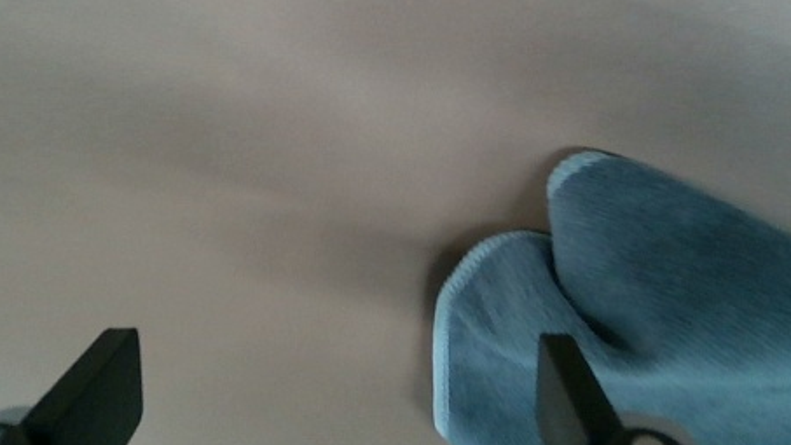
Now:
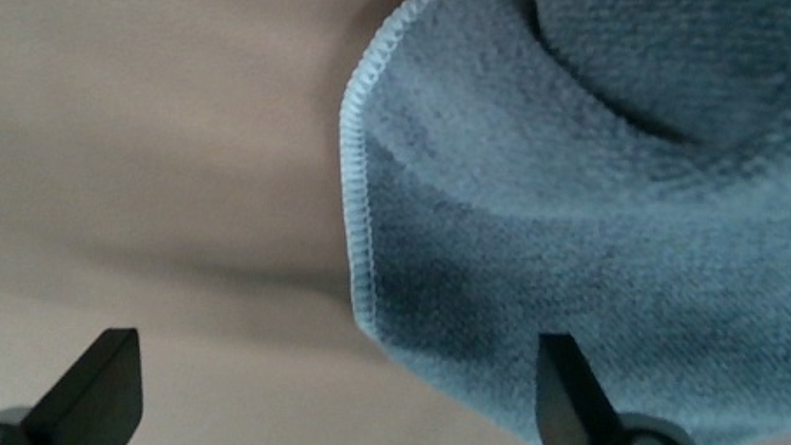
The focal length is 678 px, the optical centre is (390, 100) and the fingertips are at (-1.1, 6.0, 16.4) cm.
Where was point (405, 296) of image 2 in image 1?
[467, 411]
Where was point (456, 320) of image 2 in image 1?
[496, 426]
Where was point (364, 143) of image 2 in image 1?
[447, 318]
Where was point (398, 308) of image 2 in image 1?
[462, 418]
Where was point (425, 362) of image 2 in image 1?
out of view
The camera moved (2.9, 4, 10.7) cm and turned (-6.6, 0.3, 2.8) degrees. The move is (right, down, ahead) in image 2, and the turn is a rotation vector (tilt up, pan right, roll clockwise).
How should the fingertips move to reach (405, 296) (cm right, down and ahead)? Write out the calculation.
Same point in image 1: (467, 411)
Lens distortion: small
Without the rotation = (467, 411) rotated by (6.6, -0.3, -2.8) degrees = (473, 317)
Disparity in x = 473 - 405 = 68 px
Pixels from centre = 473 - 390 = 83 px
Depth = (focal length · move right - pixels from centre · move ahead) / disparity = (678 · 2.9 - 83 · 10.7) / 68 = (1966.2 - 888.1) / 68 = 1078.1 / 68 = 15.9 cm
Right of the camera = (x - centre x) · depth / focal length = (405 - 390) · 15.9 / 678 = 0.4 cm
Down from the camera = (y - centre y) · depth / focal length = (296 - 100) · 15.9 / 678 = 4.6 cm
From the fingertips = (right, down, depth) - fingertips = (0.4, 4.6, 15.9) - (-1.1, 6.0, 16.4) = (1.5, -1.4, -0.5) cm
Between the fingers? maybe
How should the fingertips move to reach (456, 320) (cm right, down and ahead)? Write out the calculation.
Same point in image 1: (496, 426)
Lens distortion: small
Without the rotation = (496, 426) rotated by (6.6, -0.3, -2.8) degrees = (501, 329)
Disparity in x = 501 - 456 = 45 px
Pixels from centre = 501 - 390 = 111 px
Depth = (focal length · move right - pixels from centre · move ahead) / disparity = (678 · 2.9 - 111 · 10.7) / 45 = (1966.2 - 1187.7) / 45 = 778.5 / 45 = 17.3 cm
Right of the camera = (x - centre x) · depth / focal length = (456 - 390) · 17.3 / 678 = 1.7 cm
Down from the camera = (y - centre y) · depth / focal length = (320 - 100) · 17.3 / 678 = 5.6 cm
From the fingertips = (right, down, depth) - fingertips = (1.7, 5.6, 17.3) - (-1.1, 6.0, 16.4) = (2.8, -0.4, 0.9) cm
Between the fingers? maybe
